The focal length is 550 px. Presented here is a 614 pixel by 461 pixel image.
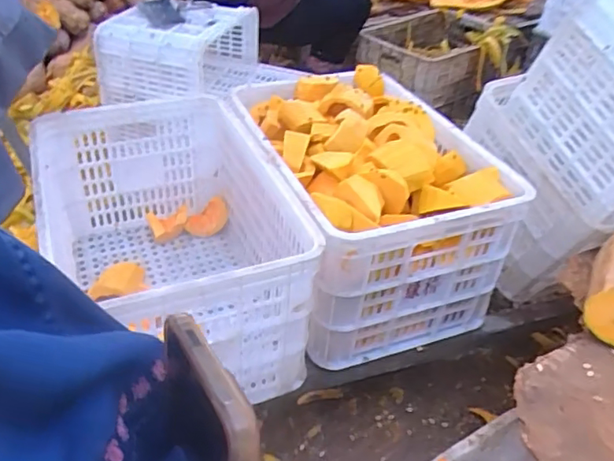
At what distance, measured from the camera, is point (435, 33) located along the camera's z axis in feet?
6.915

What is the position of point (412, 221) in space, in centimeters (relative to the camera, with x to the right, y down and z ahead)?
(14.3, -1.3, 75.4)

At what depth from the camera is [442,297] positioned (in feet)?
2.943

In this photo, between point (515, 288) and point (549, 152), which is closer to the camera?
point (549, 152)

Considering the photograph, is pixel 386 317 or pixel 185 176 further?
pixel 185 176

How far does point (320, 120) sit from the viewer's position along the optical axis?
972mm

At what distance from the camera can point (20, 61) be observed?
0.777 metres

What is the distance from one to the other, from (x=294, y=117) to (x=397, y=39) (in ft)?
3.996

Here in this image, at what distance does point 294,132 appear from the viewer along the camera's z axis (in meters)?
0.930

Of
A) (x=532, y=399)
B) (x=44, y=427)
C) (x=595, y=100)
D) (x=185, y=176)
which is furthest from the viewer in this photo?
(x=185, y=176)

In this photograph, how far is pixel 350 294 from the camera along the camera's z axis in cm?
80.4

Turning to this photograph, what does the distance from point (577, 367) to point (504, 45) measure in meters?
1.536

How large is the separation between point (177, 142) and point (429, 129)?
47.8cm

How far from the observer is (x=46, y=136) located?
3.082 feet

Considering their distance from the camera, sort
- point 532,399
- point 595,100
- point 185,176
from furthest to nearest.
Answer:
point 185,176, point 595,100, point 532,399

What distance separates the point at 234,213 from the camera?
103.2cm

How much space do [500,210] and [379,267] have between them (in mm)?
199

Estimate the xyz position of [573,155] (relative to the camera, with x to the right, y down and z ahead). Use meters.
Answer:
(0.447, -0.127, 0.953)

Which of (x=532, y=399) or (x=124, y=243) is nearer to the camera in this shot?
(x=532, y=399)

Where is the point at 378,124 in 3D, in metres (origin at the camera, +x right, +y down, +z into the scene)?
(0.125, -0.189, 0.978)

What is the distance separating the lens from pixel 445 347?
977 mm

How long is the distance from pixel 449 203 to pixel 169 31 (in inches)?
29.73

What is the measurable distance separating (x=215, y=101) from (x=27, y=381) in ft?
2.859
